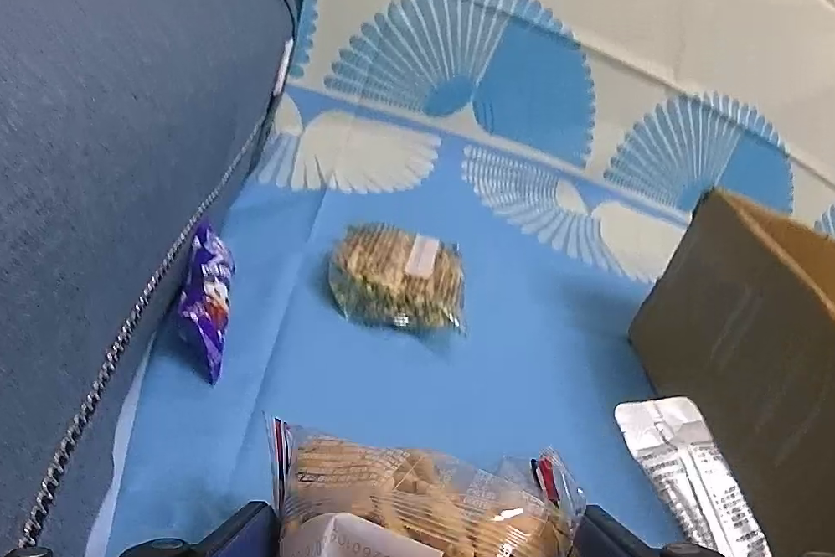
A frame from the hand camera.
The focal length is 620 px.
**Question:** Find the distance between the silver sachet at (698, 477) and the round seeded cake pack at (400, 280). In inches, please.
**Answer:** 8

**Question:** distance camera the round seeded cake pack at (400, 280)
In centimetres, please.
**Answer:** 35

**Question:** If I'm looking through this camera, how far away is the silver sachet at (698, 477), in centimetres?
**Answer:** 19

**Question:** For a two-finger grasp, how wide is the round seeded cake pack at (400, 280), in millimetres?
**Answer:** 83

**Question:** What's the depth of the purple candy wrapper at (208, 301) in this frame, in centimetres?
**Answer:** 29

